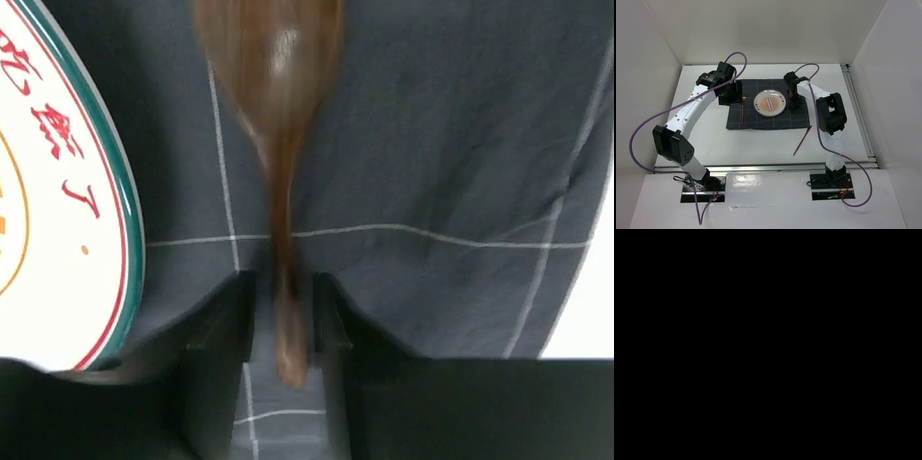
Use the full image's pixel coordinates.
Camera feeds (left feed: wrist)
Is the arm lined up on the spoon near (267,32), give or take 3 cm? no
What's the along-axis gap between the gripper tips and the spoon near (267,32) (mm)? about 21 mm
